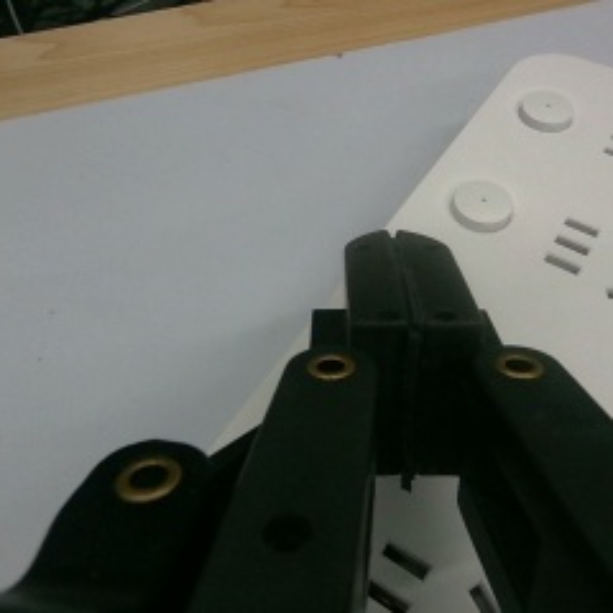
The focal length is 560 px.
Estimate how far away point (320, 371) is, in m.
0.076
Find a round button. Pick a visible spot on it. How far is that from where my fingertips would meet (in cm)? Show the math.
Where the fingertips would meet: at (379, 282), depth ≈ 10.8 cm
Round button: at (481, 205), depth ≈ 12.9 cm
Ahead = object depth - fingertip depth = 12.9 - 10.8 = 2.1 cm
Right of the fingertips ≈ 2.5 cm
Down from the fingertips ≈ -1.9 cm
Total distance = √(ahead² + right² + down²) = √(2.1² + 2.5² + (-1.9)²) = 3.8 cm
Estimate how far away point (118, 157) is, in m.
0.189
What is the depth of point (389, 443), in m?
0.084
